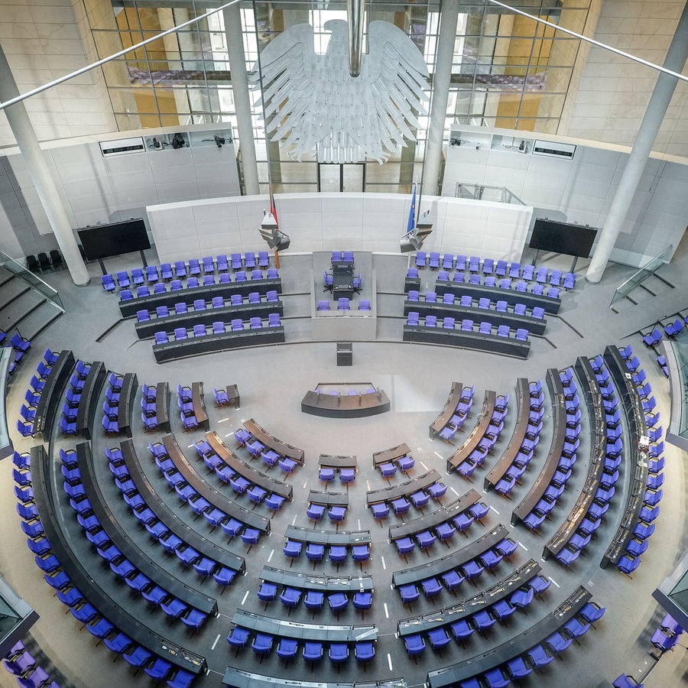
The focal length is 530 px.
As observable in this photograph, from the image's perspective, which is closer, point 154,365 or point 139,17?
point 154,365

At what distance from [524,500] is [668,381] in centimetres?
676

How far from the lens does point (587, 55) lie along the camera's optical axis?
2075cm

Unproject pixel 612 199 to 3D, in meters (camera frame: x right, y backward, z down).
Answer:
(10.38, -20.58, -5.57)

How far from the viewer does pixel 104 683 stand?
10297 mm

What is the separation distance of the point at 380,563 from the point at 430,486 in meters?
2.37

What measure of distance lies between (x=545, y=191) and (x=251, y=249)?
40.7ft

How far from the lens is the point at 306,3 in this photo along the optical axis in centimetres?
2091

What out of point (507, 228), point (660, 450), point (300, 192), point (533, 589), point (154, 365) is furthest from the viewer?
point (300, 192)

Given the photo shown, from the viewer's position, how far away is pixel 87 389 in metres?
15.5

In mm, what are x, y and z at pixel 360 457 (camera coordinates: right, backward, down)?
(462, -14977, 3193)

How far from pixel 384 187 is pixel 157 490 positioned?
1782 centimetres

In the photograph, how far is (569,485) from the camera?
14.0m

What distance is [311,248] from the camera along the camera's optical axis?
72.4ft

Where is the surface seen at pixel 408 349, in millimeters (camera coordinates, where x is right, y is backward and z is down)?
(2241, -18469, 199)

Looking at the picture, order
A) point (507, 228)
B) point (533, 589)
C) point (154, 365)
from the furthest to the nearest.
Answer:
point (507, 228) → point (154, 365) → point (533, 589)

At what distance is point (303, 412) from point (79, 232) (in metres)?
10.1

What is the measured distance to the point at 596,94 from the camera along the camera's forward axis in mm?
21531

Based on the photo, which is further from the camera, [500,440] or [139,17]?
[139,17]

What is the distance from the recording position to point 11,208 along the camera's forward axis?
1958 centimetres

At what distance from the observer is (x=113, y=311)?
63.3ft

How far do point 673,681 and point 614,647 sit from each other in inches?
42.7

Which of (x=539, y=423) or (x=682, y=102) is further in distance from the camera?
(x=682, y=102)
